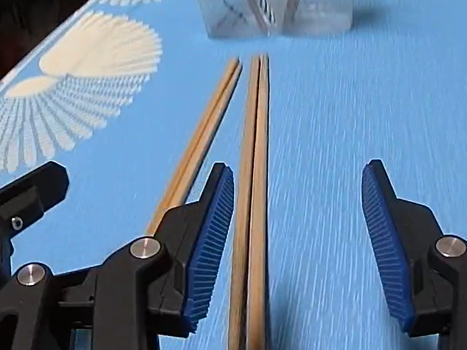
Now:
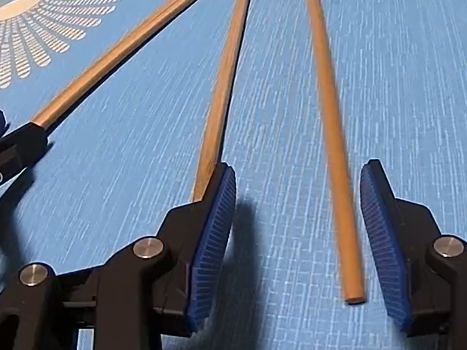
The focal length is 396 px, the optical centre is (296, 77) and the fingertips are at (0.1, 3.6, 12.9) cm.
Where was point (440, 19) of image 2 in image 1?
[420, 124]
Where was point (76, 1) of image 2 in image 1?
[94, 87]
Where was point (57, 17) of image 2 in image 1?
[76, 101]
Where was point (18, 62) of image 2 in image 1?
[42, 144]
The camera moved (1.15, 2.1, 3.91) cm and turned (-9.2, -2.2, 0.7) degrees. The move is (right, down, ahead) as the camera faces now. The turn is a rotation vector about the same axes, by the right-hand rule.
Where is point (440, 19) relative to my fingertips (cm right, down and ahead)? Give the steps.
In image 1: (420, 124)
Lens distortion: too large to triangulate
Depth by eye: about 19.8 cm
Right of the camera: about 7.6 cm
Down from the camera: about -3.1 cm
From the fingertips = (right, down, depth) - fingertips = (7.6, -3.1, 19.8) - (0.1, 3.6, 12.9) = (7.5, -6.7, 6.9) cm
If I closed now, would that point be between the fingertips? no
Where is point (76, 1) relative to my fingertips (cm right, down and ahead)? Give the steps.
In image 1: (94, 87)
Lens distortion: too large to triangulate
Depth by eye: about 27.9 cm
Right of the camera: about -17.6 cm
Down from the camera: about -6.1 cm
From the fingertips = (right, down, depth) - fingertips = (-17.6, -6.1, 27.9) - (0.1, 3.6, 12.9) = (-17.7, -9.7, 15.0) cm
If I closed now, would that point be between the fingertips? no
